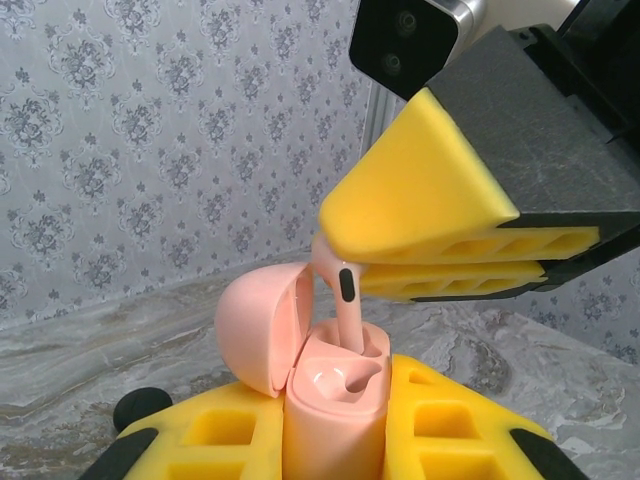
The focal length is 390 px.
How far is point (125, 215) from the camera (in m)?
0.517
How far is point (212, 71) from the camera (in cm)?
53.8
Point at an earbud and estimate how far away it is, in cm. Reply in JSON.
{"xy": [347, 315], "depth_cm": 8.7}
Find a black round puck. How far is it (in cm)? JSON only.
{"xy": [141, 405], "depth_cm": 35.1}
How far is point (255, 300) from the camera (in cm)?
7.2
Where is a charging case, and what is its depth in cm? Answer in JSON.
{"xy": [335, 421], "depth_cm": 6.7}
